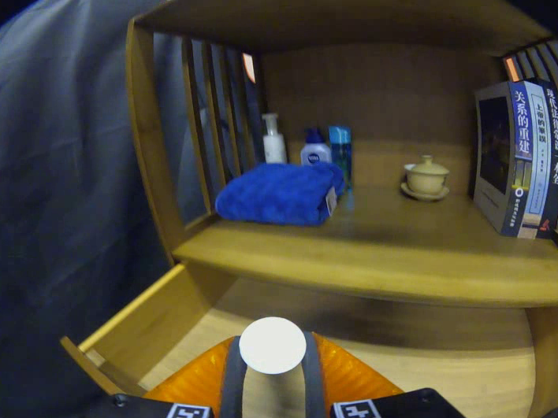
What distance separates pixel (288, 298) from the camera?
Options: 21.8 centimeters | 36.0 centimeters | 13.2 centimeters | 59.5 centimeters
36.0 centimeters
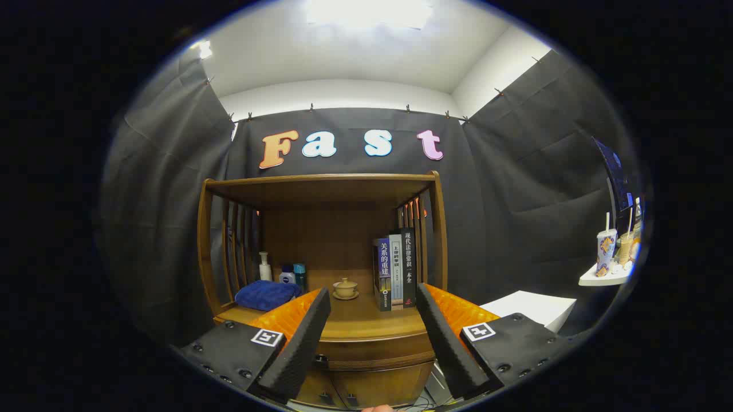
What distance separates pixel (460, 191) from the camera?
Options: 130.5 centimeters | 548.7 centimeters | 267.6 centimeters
130.5 centimeters
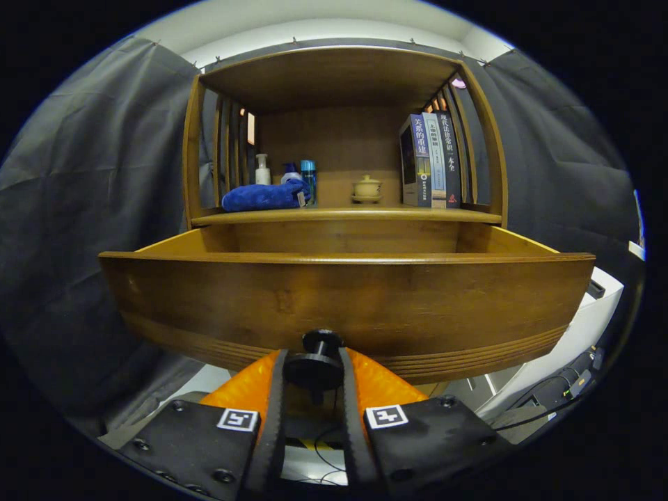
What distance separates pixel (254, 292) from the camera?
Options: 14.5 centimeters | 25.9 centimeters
14.5 centimeters
